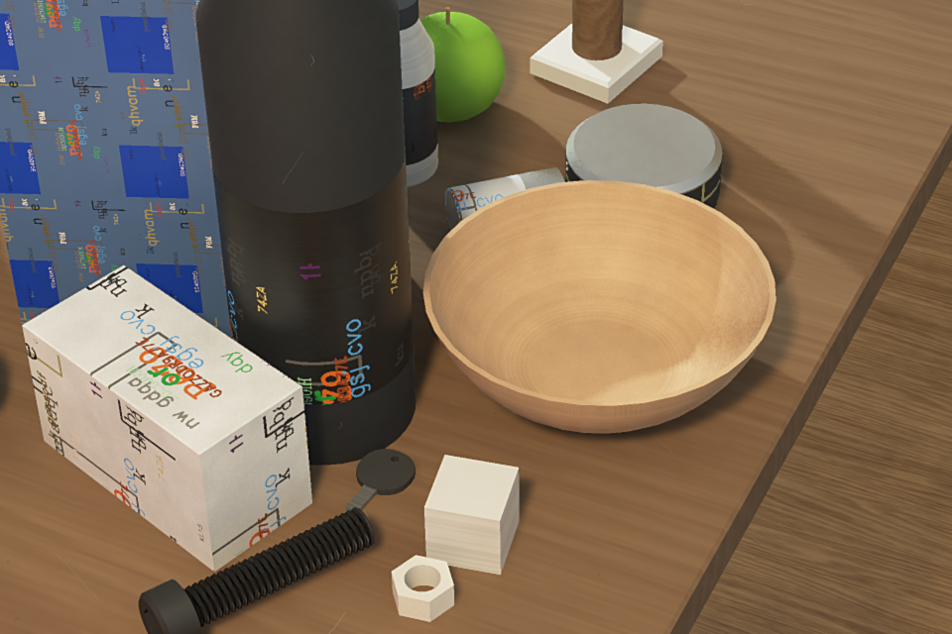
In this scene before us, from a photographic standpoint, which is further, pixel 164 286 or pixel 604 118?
pixel 604 118

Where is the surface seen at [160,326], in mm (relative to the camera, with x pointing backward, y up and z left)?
(-1080, -4, 148)

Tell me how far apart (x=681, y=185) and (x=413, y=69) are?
0.157 metres

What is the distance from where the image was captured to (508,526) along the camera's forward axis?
41.75 inches

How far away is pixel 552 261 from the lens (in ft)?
3.932

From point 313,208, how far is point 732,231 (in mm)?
250

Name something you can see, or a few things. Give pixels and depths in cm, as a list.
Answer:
- bowl (599, 303): 119.7 cm
- box (171, 415): 103.4 cm

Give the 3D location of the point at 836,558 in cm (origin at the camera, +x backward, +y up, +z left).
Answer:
(-227.7, -23.9, -35.6)

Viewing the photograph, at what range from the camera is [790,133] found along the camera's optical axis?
1319 mm

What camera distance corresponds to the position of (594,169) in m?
1.237

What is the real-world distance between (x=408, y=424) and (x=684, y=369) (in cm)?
14.3

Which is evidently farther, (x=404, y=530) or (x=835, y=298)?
(x=835, y=298)

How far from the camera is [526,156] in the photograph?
130.6cm

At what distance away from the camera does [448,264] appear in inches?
45.62

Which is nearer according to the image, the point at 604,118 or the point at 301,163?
the point at 301,163

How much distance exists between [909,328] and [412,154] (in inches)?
53.94

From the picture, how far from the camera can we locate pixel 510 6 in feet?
4.672

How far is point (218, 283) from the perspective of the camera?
45.94 inches
